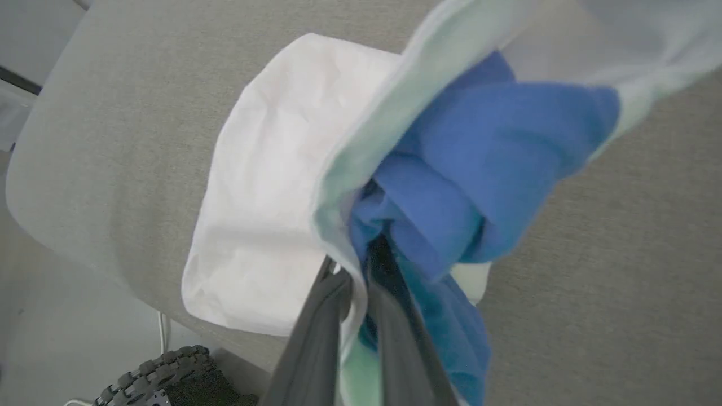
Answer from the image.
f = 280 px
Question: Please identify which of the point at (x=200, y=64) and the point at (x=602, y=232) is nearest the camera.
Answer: The point at (x=602, y=232)

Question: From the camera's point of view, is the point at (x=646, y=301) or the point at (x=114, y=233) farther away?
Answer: The point at (x=114, y=233)

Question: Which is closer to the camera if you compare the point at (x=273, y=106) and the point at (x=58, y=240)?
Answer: The point at (x=273, y=106)

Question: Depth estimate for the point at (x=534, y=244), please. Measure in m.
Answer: 0.163 m

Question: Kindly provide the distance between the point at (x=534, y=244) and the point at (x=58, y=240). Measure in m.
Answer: 0.476 m

